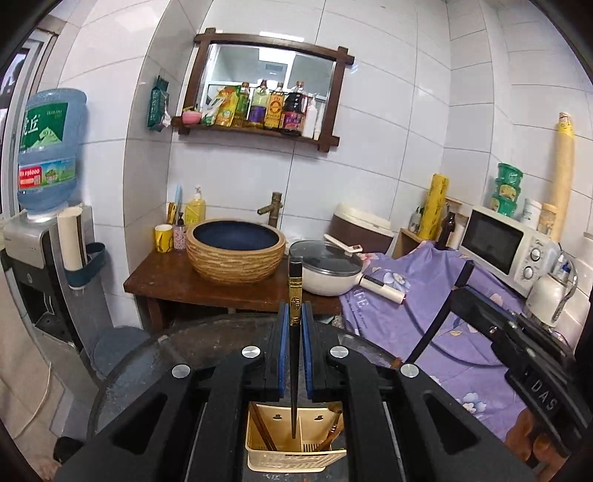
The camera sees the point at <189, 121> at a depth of 779 mm.
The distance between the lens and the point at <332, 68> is 843 mm.
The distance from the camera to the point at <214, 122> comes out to 810 mm.
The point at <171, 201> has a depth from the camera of 983 mm.
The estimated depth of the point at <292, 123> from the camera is 832 mm.
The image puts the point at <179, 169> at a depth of 937 mm.
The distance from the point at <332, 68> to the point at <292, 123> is 418 mm.
